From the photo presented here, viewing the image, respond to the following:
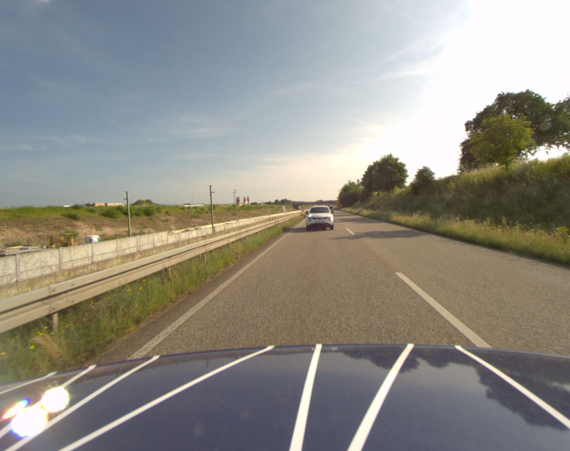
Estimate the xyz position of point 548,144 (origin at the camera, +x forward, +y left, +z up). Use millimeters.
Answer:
(28521, -32091, 9755)

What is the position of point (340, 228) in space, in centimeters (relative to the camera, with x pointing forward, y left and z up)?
(1817, -390, -19)

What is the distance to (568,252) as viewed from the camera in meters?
5.78

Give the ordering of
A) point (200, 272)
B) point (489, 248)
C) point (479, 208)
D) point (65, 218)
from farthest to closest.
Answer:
point (65, 218)
point (479, 208)
point (489, 248)
point (200, 272)

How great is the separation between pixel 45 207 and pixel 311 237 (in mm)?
62444

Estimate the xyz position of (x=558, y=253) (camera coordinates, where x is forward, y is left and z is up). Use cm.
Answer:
(592, -676, -72)

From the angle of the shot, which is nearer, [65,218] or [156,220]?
[65,218]

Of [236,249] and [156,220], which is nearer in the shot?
[236,249]

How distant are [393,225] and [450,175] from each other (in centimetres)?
1283

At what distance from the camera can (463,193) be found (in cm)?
1961

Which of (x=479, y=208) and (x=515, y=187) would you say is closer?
(x=515, y=187)

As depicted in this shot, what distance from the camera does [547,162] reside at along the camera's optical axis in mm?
14270

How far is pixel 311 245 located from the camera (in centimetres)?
1133

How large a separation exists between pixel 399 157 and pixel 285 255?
134ft

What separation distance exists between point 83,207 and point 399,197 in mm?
65041

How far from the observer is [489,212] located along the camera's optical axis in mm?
13760

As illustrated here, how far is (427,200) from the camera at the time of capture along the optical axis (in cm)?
2471

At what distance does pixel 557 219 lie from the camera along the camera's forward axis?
9.42 metres

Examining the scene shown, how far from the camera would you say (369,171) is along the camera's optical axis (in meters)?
56.8

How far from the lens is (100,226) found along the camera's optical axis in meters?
58.6

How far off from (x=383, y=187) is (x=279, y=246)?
3723 cm

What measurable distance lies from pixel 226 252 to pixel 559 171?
646 inches

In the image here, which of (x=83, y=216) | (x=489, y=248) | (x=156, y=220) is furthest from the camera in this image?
(x=156, y=220)
